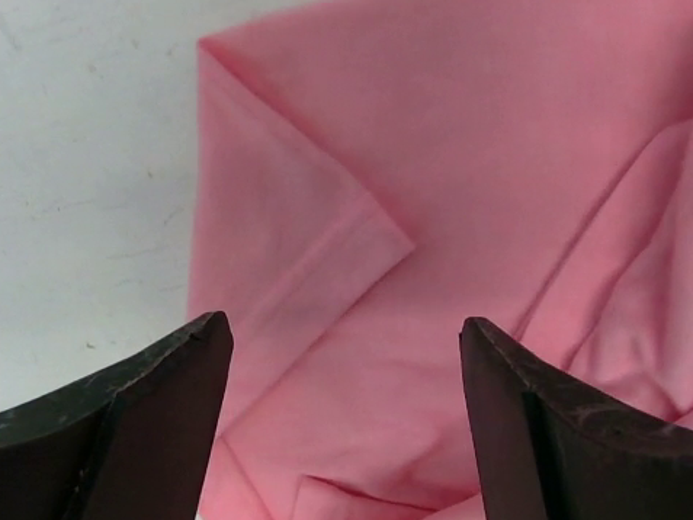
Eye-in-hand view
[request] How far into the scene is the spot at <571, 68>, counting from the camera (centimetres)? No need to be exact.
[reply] 15cm
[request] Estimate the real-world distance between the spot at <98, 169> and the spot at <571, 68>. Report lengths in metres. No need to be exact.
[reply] 0.16m
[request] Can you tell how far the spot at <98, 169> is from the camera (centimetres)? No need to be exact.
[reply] 20cm
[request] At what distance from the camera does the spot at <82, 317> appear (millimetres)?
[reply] 234mm
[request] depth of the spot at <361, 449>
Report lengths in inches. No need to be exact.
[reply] 9in
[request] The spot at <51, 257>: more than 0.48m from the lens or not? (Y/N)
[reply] N
